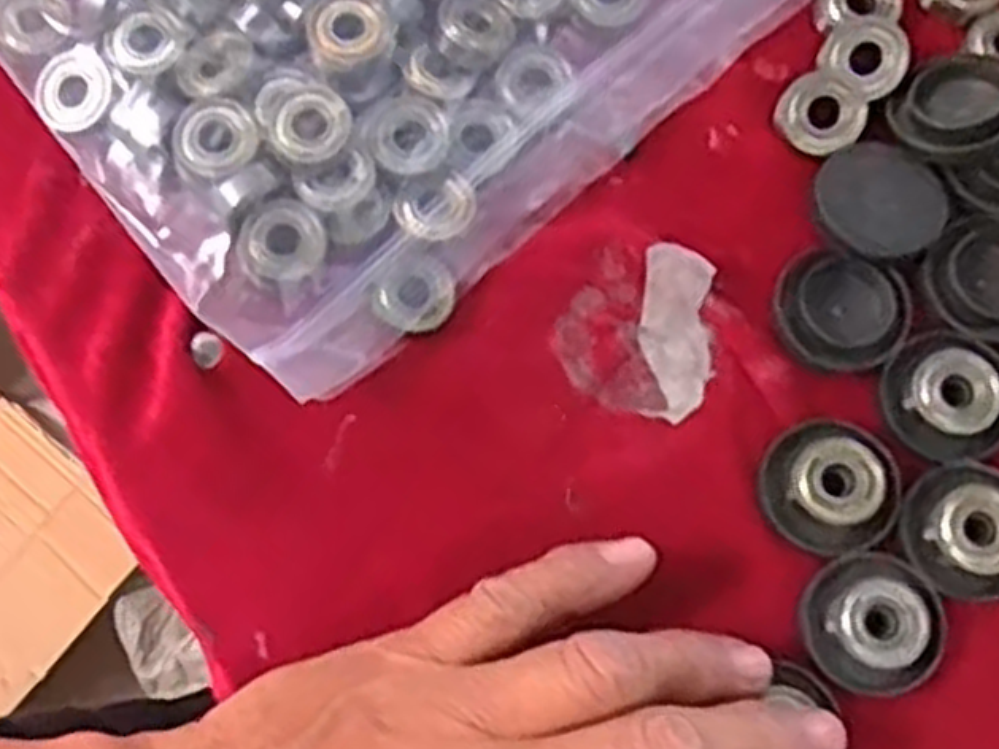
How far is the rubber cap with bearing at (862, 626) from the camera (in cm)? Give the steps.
Edges: (798, 626), (946, 626)
Real size ≈ 3.5 cm
Size in pixels = 946 − 798 = 148 px
Focal length ≈ 1160 px
Distance = focal length × real size / size in pixels = 1160 × 3.5 / 148 = 27.4 cm
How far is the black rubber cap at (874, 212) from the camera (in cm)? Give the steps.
Edges: (812, 203), (952, 204)
Real size ≈ 3.6 cm
Size in pixels = √((952 − 812)² + (204 − 203)²) = 140 px
Distance = focal length × real size / size in pixels = 1160 × 3.6 / 140 = 29.8 cm
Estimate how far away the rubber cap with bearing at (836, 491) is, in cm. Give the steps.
Edges: (756, 490), (900, 490)
Real size ≈ 3.5 cm
Size in pixels = 900 − 756 = 144 px
Distance = focal length × real size / size in pixels = 1160 × 3.5 / 144 = 28.2 cm
